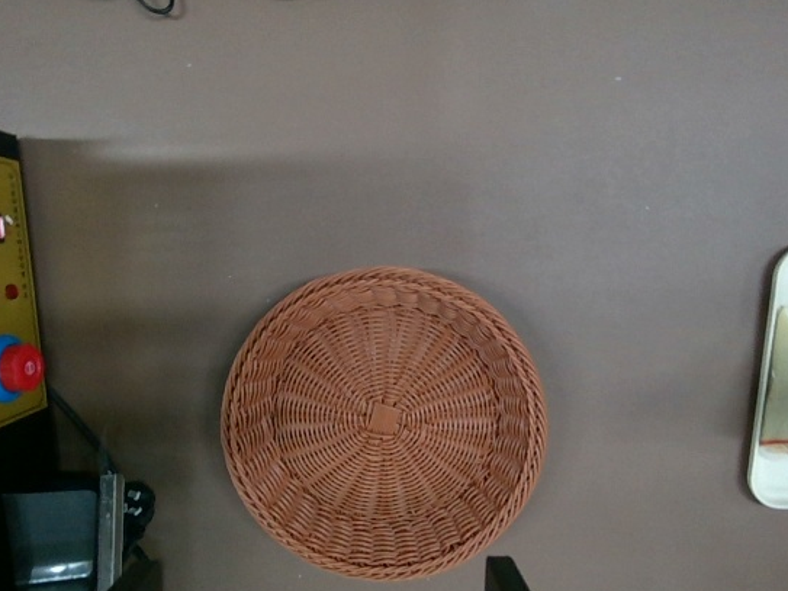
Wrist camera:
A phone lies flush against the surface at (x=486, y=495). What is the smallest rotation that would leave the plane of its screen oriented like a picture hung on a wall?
37°.
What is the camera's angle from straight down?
5°.
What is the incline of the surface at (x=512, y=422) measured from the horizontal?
59°.
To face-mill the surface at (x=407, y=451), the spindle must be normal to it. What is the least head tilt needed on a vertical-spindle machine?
2°.
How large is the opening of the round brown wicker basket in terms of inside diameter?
27 centimeters.
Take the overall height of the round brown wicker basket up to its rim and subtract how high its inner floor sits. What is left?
5 centimeters.
